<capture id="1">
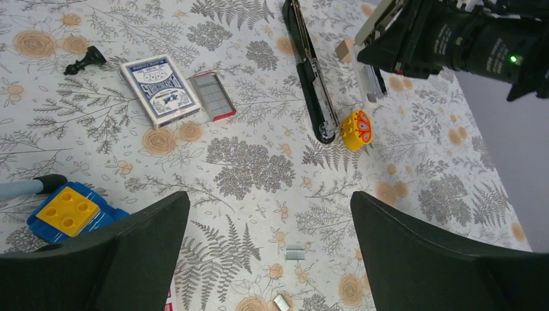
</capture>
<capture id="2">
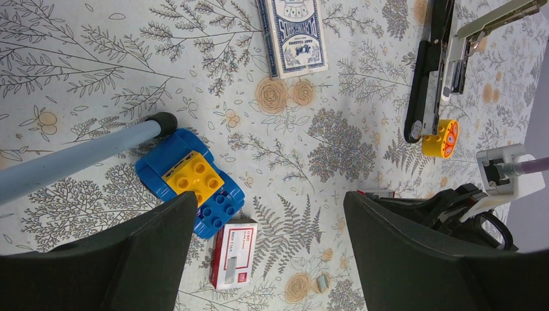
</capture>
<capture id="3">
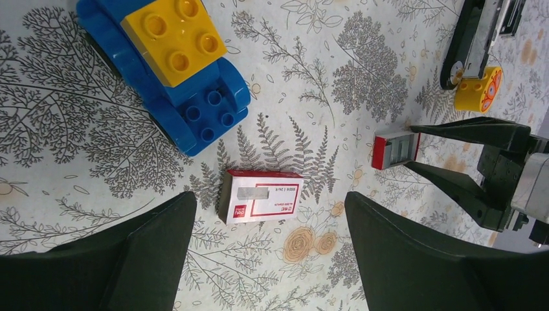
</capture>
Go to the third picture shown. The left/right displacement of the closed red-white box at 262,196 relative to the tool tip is 0.8 cm to the left.
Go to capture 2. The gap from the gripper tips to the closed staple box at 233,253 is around 15.4 cm.
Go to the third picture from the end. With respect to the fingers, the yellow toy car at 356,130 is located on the right.
